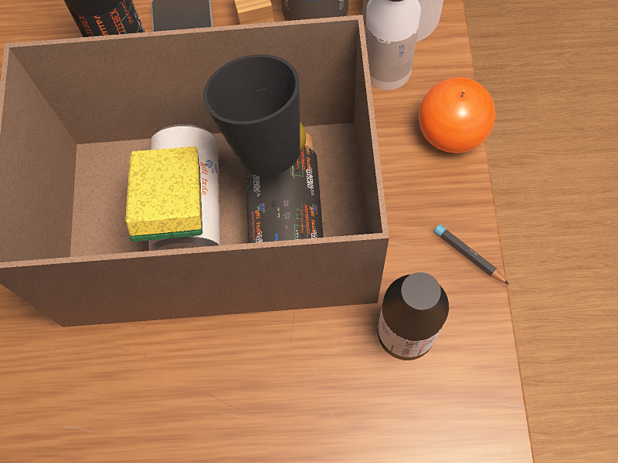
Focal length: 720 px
Distance from the cup @ (253, 99) to the block @ (253, 11)? Use metres. Reply in plain English.
Answer:
Estimated: 0.213 m.
Work out whether the bottle @ (412, 315) or the block @ (253, 11) is the more distant one. Reply in plain English.
Answer:
The block is more distant.
Estimate how far from the lens the surface at (424, 198) is. Use metres. Reply in plain English.
Answer:
The camera is 0.721 m from the surface at (424, 198).
How far away does the surface at (422, 376) sit from the point where this was shot? Use metres. Reply in plain English.
Answer:
Around 0.655 m.
